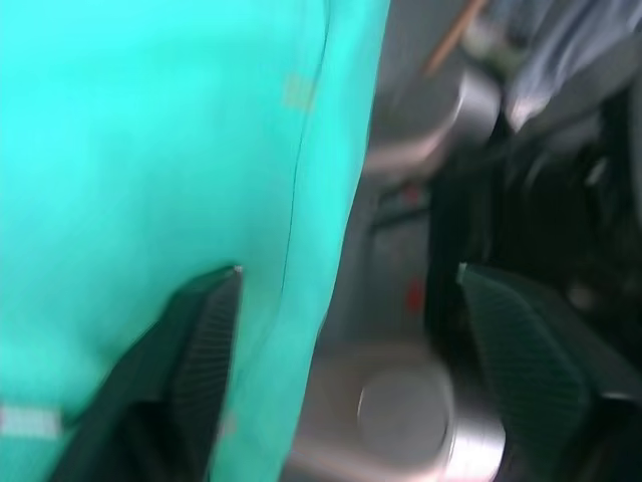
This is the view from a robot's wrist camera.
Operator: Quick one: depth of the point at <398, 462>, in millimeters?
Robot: 232
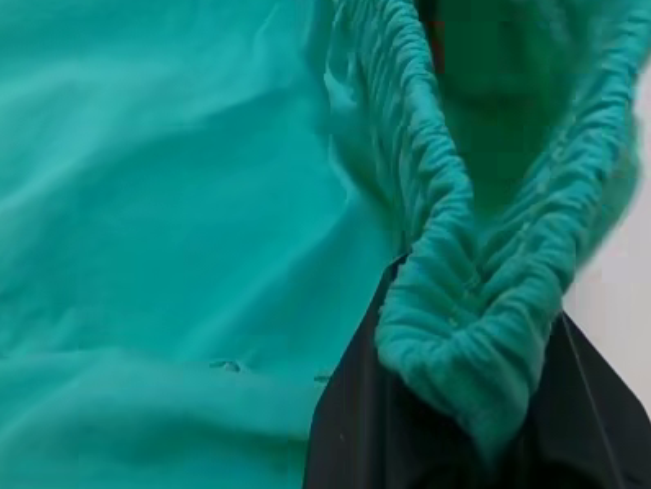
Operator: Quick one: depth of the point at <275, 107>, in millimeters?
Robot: 185
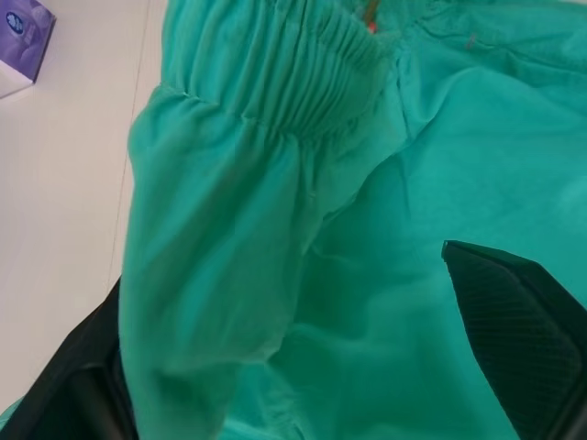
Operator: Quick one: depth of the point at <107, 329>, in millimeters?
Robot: 65
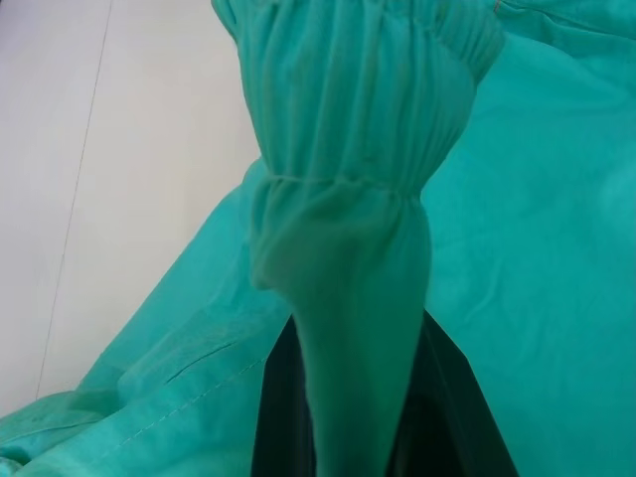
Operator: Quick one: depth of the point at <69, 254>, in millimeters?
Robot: 249
